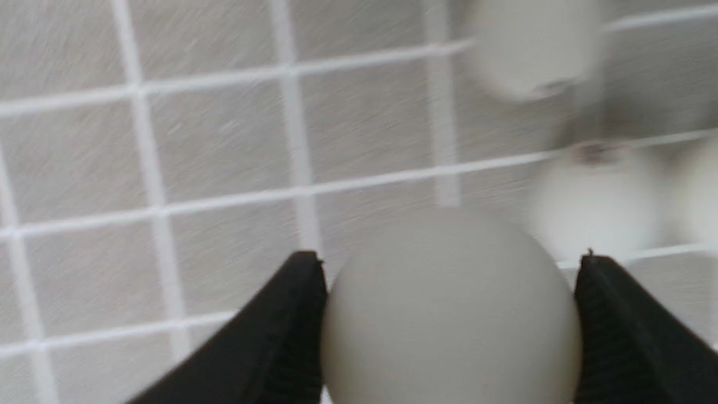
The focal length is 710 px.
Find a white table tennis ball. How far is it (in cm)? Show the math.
Pixel: (451, 330)
Opposite edges: (327, 306), (575, 306)
Span in pixels = 575 - 327 = 248 px
Physical span ≈ 3.7 cm
Distance = focal length × physical span / span in pixels = 710 × 3.7 / 248 = 10.6 cm
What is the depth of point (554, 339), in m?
0.100
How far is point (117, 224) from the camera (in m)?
0.238
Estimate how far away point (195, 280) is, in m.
0.243
